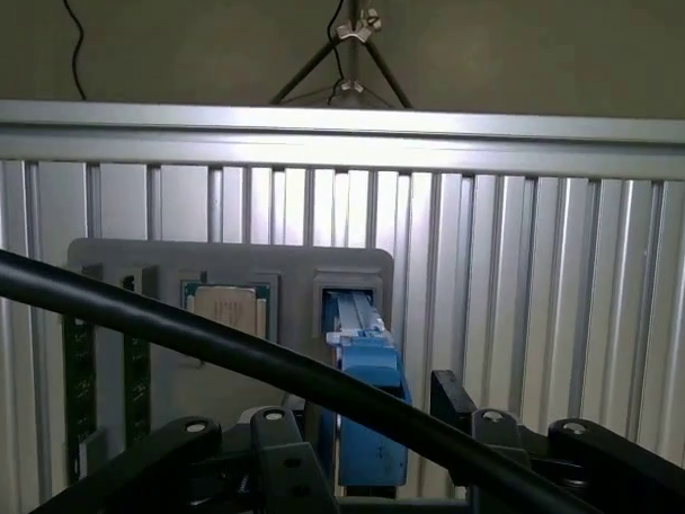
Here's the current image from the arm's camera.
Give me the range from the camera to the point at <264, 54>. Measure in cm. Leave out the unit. 112.1
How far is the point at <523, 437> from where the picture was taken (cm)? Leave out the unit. 10.2
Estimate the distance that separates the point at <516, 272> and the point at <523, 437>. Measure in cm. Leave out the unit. 20.0
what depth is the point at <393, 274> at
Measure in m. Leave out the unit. 0.286
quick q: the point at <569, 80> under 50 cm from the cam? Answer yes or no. No.
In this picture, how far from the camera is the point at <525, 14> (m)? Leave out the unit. 1.133
